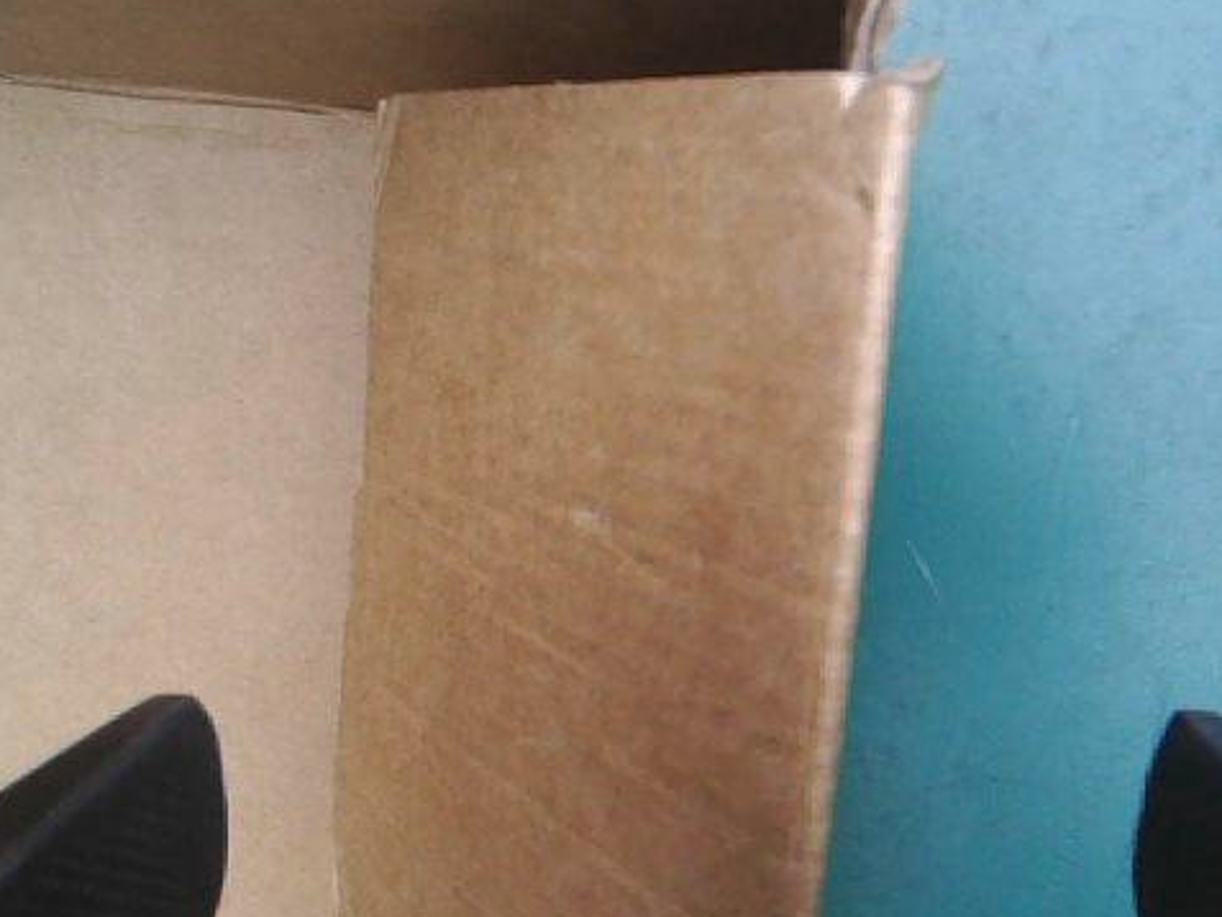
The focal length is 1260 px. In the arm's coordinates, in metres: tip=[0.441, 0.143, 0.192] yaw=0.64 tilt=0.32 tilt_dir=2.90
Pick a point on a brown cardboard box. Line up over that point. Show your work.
Brown cardboard box: pixel (78, 454)
Going straight down, the gripper lands at: (800, 575)
Error right in the picture ≈ -0.141 m
Error up in the picture ≈ 0.015 m
Picture right, in the arm's axes = (cos(yaw), sin(yaw)) = (cos(0.64), sin(0.64)) = (0.802, 0.597)
Picture up, in the arm's axes = (-sin(yaw), cos(yaw)) = (-0.597, 0.802)
Move = error right · picture right + error up · picture up = -0.141 · (0.802, 0.597) + 0.015 · (-0.597, 0.802) = (-0.122, -0.072) m
Goal = tip + move = (0.441, 0.143) + (-0.122, -0.072) = (0.319, 0.071) m
Distance to move = √((-0.122)² + (-0.072)²) = 0.142 m
Already lined up (within 0.02 m)? 0.142 ≥ 0.02, so no
